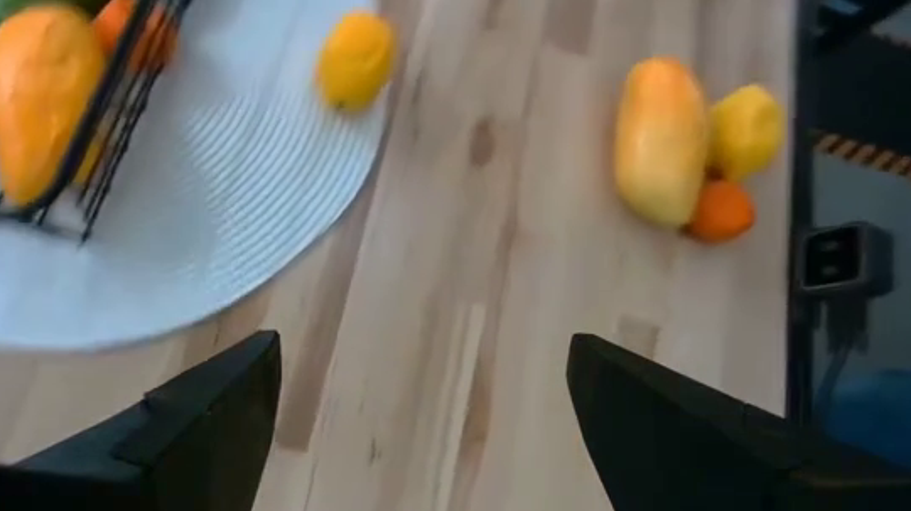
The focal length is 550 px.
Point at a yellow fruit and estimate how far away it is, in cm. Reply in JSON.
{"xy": [355, 66], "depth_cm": 32.8}
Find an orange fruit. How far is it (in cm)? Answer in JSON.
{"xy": [722, 220], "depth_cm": 36.9}
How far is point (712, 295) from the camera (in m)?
0.386
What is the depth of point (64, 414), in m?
0.291
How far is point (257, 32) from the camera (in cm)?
36.3
